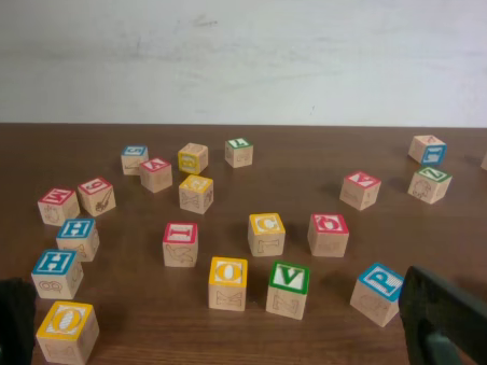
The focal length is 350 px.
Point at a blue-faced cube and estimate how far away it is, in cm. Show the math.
Position in the image: (58, 272)
Edge pixels: (31, 274), (82, 274)
Span in the image = 82 − 31 = 51 px
Actual span ≈ 4.1 cm
Depth = focal length × actual span ÷ span in the image = 350 × 4.1 ÷ 51 = 28.1 cm
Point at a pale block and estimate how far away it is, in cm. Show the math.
Position in the image: (58, 204)
Edge pixels: (40, 212), (77, 200)
Span in the image = √((77 − 40)² + (212 − 200)²) = 39 px
Actual span ≈ 4.0 cm
Depth = focal length × actual span ÷ span in the image = 350 × 4.0 ÷ 39 = 35.9 cm
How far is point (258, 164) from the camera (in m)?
0.498
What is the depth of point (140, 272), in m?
0.324
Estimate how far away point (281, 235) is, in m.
0.329
